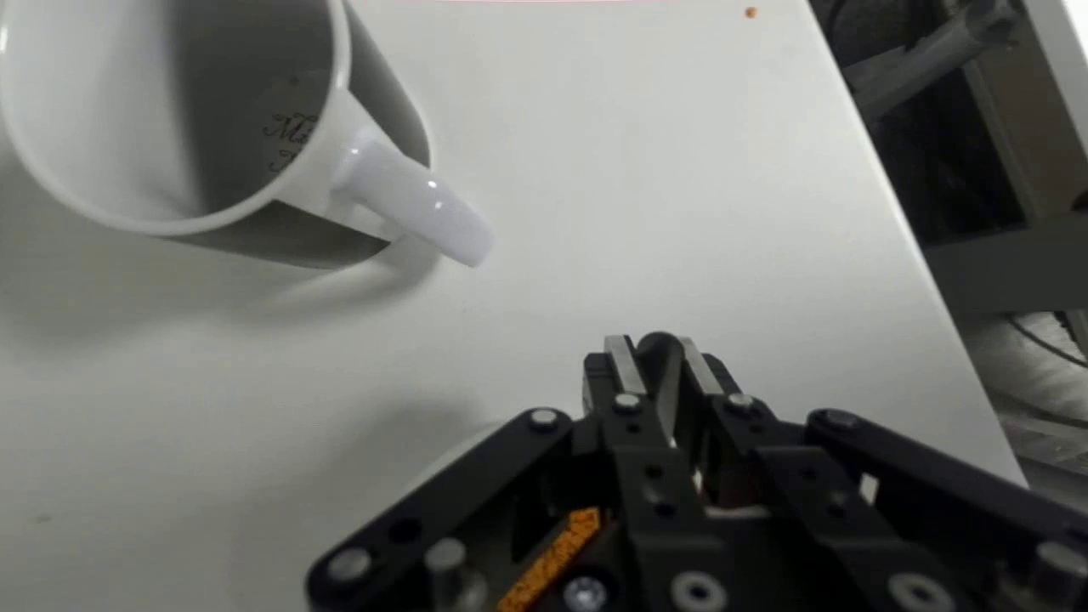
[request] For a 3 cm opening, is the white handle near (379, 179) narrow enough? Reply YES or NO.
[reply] YES.
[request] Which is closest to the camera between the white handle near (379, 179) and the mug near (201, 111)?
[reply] white handle
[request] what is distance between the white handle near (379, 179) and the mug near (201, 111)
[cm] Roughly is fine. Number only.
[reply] 10
